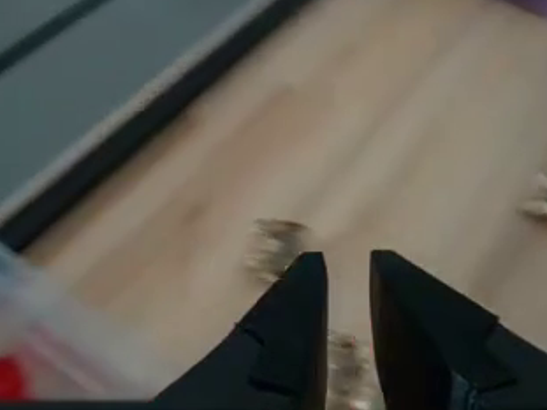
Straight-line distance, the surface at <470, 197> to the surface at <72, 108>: 138 cm.
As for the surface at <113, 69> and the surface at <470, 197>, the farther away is the surface at <113, 69>.
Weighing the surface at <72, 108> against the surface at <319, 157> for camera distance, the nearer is the surface at <319, 157>.
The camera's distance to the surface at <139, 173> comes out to 42 cm.
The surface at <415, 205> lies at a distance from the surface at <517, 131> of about 12 cm.
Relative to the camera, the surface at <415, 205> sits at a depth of 41 cm.
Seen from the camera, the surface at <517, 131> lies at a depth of 46 cm.
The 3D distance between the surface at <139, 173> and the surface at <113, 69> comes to 135 cm.
